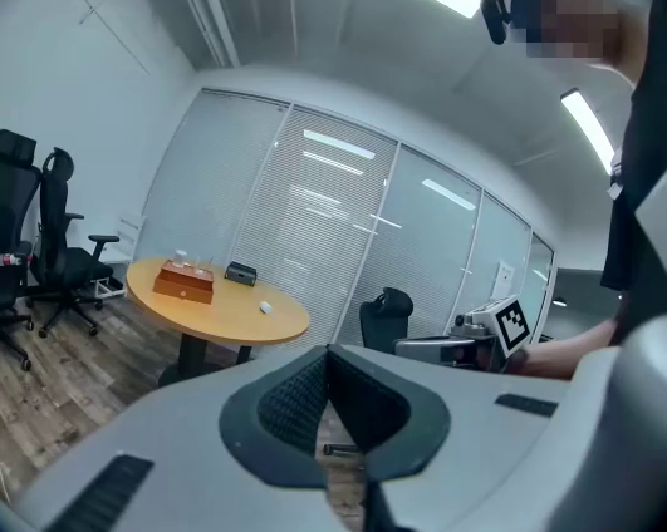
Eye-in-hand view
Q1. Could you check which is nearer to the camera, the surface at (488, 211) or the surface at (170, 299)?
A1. surface at (170, 299)

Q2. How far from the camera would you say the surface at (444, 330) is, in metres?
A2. 1.79

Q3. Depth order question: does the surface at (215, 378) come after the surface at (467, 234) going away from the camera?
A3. No.

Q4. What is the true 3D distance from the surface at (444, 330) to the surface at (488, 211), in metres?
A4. 1.39

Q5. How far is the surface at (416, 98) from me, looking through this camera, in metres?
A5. 1.56

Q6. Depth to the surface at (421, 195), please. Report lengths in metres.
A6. 1.65

